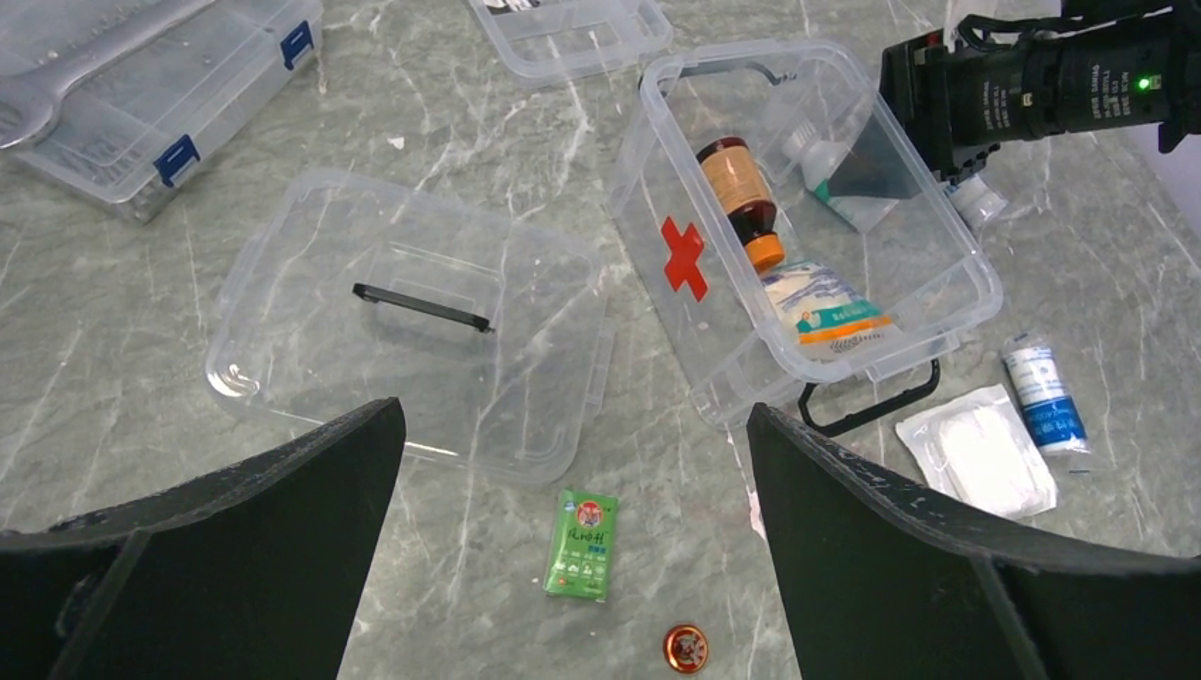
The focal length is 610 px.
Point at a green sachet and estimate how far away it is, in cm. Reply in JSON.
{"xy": [582, 543], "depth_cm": 34.8}
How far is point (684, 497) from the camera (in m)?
0.392
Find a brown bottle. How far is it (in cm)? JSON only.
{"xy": [741, 191], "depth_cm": 44.7}
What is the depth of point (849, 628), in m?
0.091
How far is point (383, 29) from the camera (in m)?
0.479
